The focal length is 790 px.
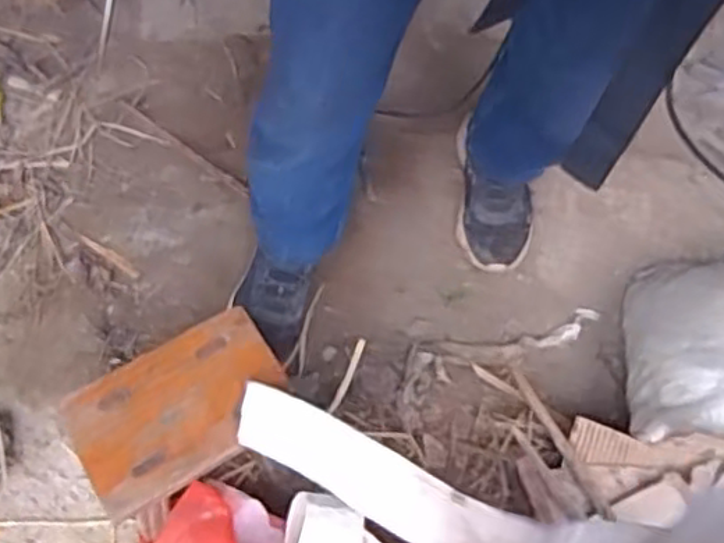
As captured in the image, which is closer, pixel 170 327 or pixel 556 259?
pixel 170 327

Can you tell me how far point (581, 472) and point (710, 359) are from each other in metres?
0.19

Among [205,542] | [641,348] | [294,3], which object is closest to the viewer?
[294,3]

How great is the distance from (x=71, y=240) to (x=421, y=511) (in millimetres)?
622

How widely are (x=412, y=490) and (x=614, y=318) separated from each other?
20.05 inches

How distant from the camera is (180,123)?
3.948 ft

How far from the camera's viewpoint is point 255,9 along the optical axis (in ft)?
4.34

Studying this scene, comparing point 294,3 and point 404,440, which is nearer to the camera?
point 294,3

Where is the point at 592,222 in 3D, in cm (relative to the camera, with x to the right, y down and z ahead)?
(32.5, -7.5, 121.7)

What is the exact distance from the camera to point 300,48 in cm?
66.2

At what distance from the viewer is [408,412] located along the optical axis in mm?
1009

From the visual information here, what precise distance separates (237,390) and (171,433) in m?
0.09

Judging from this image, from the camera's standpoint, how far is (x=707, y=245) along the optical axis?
4.024 ft

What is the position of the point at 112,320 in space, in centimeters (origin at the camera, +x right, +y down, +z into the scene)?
(-34.1, 6.7, 103.7)

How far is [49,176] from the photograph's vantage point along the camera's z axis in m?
1.11

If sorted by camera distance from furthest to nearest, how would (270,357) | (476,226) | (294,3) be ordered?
(476,226) > (270,357) > (294,3)

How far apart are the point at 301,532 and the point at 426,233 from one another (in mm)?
560

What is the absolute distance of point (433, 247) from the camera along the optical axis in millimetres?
1187

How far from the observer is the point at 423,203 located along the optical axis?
1.21 meters

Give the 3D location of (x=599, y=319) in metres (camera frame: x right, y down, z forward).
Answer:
(0.317, 0.062, 1.167)

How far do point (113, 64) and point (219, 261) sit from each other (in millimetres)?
401

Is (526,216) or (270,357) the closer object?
(270,357)

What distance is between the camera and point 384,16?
678 millimetres
